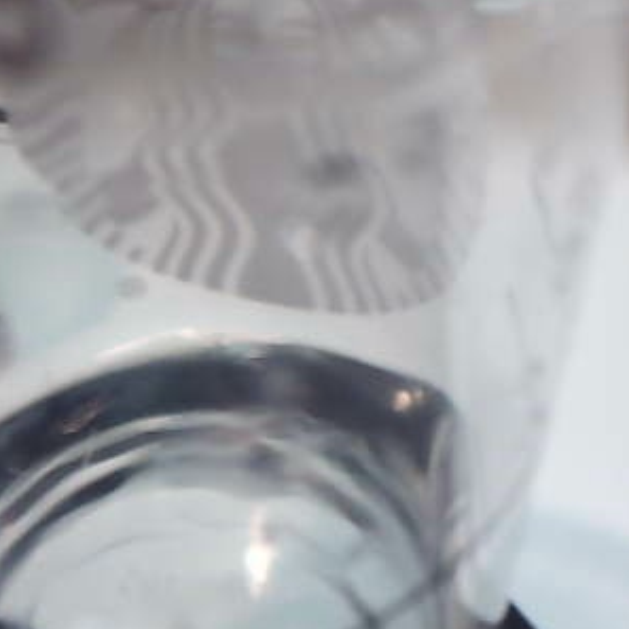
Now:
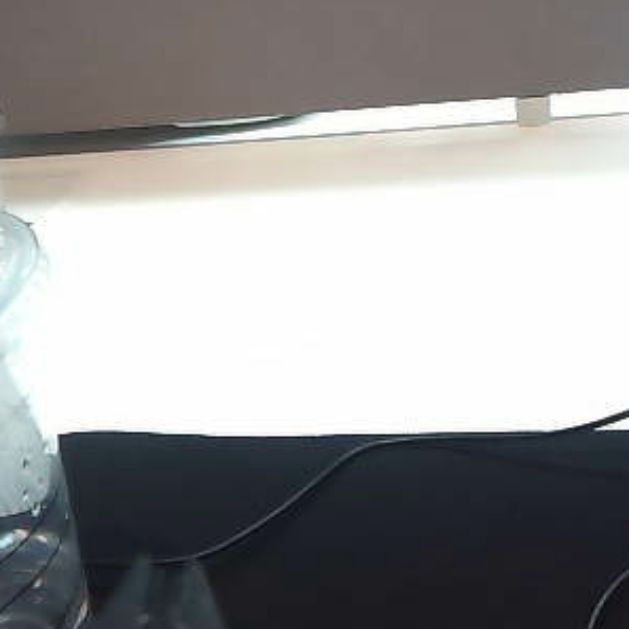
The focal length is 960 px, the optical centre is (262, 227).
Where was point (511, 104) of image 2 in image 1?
out of view
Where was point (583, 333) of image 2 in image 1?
out of view
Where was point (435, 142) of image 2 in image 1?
out of view
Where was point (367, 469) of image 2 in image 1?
out of view
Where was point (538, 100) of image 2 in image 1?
out of view
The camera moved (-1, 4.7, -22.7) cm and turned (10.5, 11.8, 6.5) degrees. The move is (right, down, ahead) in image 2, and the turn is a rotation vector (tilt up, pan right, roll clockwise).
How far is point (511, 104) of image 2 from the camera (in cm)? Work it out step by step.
Same point in image 1: out of view, so can't triangulate
Estimated depth ≈ 67.5 cm
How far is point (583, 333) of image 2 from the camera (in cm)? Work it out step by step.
Same point in image 1: out of view, so can't triangulate
Estimated depth ≈ 41.4 cm
